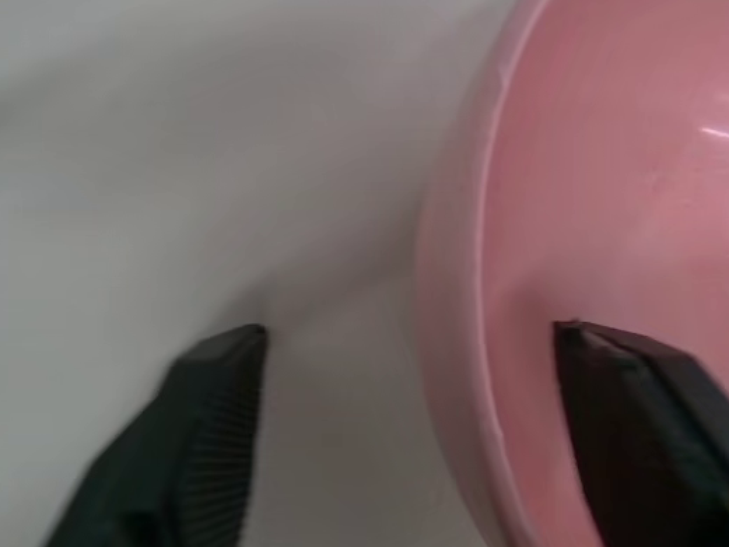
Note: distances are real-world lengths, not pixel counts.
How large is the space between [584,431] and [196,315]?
6.8cm

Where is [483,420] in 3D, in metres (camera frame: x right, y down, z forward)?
(0.015, 0.019, 0.069)

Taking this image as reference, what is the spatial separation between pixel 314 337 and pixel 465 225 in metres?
0.05

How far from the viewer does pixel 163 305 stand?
0.10m

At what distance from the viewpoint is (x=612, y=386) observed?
75mm

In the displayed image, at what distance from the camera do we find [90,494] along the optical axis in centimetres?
6.3

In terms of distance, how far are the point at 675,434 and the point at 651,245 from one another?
2.66 inches

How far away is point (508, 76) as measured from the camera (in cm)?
6.7

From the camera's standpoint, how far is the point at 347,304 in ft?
0.35

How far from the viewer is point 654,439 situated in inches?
2.68

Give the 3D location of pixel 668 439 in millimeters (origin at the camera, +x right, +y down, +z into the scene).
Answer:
(37, 20, 66)

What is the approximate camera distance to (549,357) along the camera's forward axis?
10.2cm

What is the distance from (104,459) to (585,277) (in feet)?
0.30

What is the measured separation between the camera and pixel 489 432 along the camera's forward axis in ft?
0.23

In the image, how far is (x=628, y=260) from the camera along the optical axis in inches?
4.62

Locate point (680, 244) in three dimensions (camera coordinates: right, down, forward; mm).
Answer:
(73, -7, 127)

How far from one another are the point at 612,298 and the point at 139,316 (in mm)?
92

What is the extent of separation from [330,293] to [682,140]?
88 millimetres
